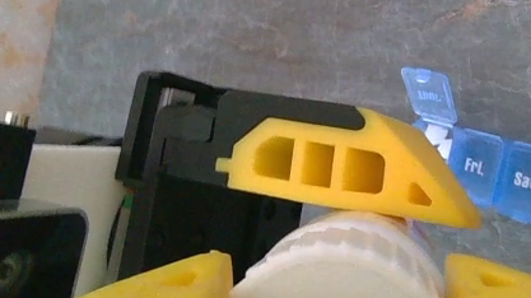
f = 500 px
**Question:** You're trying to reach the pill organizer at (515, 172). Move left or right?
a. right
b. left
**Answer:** a. right

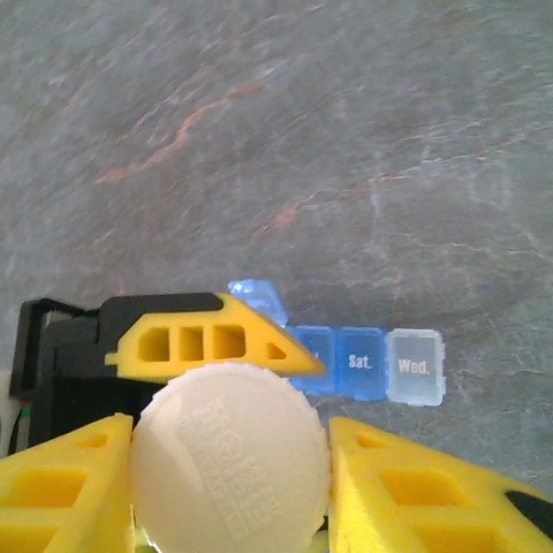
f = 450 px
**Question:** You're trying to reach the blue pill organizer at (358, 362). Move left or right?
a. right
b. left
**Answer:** a. right

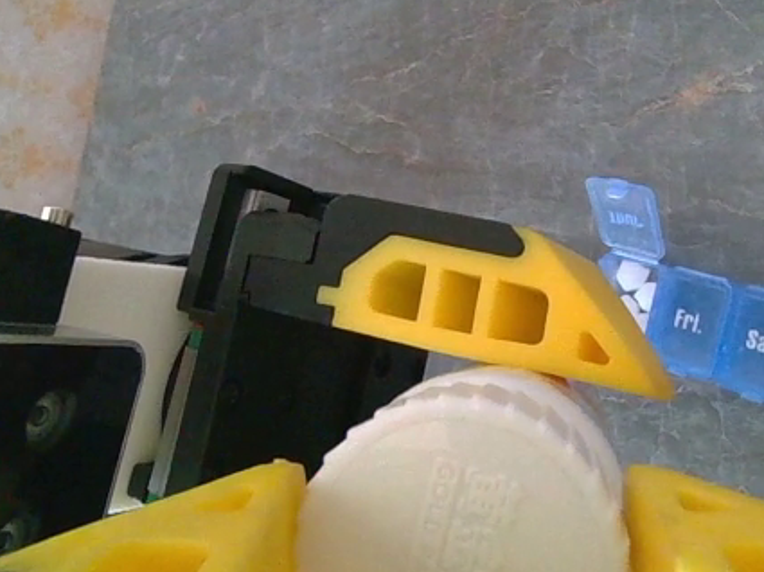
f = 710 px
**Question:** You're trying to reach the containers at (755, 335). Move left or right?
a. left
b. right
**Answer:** b. right

